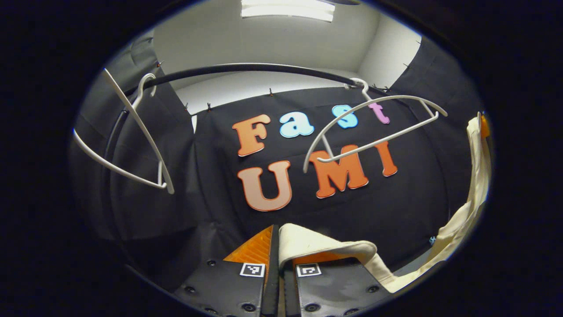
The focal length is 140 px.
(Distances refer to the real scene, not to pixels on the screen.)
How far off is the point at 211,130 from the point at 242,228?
847 millimetres

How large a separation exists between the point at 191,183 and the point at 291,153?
2.201ft

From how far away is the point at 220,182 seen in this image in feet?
2.77

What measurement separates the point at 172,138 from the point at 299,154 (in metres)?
0.80

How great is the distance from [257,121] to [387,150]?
0.93 meters

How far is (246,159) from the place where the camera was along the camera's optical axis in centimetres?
88.9

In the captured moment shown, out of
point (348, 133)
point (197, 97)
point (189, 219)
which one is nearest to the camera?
point (189, 219)

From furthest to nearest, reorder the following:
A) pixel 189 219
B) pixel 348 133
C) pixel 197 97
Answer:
1. pixel 197 97
2. pixel 348 133
3. pixel 189 219

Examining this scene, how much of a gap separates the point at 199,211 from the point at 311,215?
26.17 inches

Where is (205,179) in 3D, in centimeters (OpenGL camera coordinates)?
(-50.5, -14.7, -82.4)

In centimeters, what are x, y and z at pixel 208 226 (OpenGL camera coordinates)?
(-44.3, -45.6, -67.7)

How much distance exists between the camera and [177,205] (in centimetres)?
56.7

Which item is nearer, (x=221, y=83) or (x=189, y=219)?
(x=189, y=219)

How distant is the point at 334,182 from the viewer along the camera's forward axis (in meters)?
0.77

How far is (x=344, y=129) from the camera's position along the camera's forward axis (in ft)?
2.74

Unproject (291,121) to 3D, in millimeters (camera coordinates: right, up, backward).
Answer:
(67, 302, -927)

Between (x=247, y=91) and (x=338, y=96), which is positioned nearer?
(x=338, y=96)

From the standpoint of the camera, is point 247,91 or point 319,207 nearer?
point 319,207

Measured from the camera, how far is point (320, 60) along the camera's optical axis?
59.43 inches

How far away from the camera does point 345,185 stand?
2.465 feet

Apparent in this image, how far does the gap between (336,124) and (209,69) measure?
84.4 centimetres

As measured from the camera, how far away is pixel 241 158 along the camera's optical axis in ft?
2.93

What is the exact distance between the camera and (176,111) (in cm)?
68.4
